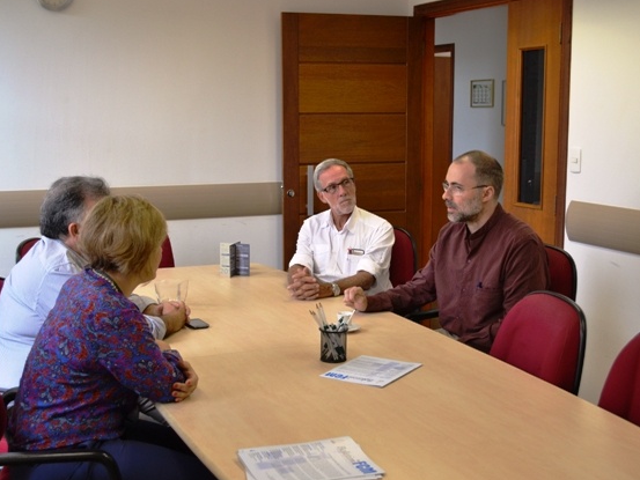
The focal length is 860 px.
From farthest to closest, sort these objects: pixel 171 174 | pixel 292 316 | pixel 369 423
1. pixel 171 174
2. pixel 292 316
3. pixel 369 423

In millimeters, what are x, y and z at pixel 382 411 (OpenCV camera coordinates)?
(165, 452, 2277)

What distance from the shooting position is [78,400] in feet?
7.61

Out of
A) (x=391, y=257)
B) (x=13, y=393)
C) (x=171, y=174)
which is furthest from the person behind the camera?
(x=171, y=174)

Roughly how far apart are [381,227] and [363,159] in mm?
1985

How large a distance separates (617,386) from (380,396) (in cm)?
65

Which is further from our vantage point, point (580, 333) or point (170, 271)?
point (170, 271)

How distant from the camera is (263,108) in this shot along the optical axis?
6.03 m

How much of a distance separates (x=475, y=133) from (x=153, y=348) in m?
5.98

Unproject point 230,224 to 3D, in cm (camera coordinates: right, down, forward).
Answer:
(-63, -11, 606)

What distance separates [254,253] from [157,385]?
3843mm

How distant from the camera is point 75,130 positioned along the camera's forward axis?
5.60 meters

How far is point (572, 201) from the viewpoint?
4.74 meters

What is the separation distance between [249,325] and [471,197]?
3.45 ft

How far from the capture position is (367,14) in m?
6.14

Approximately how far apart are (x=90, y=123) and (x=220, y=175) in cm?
93

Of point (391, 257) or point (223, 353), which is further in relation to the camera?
point (391, 257)

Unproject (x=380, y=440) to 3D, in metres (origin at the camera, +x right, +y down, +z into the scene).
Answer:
(0.15, 0.48, 2.08)

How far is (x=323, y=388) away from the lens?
248cm

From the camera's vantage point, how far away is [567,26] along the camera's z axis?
475 cm

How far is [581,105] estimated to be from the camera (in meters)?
4.69

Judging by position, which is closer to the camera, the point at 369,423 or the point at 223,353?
the point at 369,423

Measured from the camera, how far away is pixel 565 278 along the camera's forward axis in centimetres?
351
